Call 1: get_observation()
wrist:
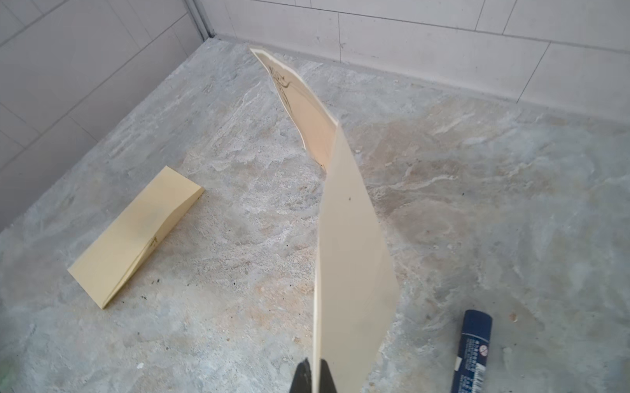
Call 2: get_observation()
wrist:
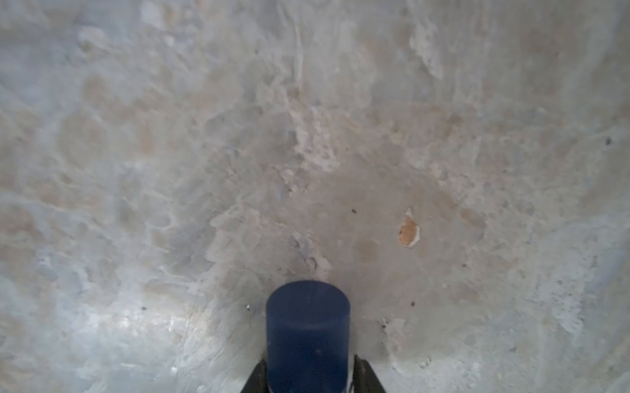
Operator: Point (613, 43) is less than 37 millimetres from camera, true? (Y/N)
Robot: N
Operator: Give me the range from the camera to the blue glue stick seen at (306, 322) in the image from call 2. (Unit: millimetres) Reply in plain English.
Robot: Its depth is about 69 millimetres.
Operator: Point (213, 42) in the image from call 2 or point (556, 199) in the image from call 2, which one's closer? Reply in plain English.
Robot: Point (213, 42) in the image from call 2, by the look of it.
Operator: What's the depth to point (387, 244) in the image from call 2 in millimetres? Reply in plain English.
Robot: The depth is 90 millimetres.
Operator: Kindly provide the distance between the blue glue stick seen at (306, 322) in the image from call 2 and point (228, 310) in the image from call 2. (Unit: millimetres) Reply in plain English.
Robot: Close to 33 millimetres.
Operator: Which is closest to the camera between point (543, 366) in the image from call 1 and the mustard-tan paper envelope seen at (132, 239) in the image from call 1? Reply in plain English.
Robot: Point (543, 366) in the image from call 1.
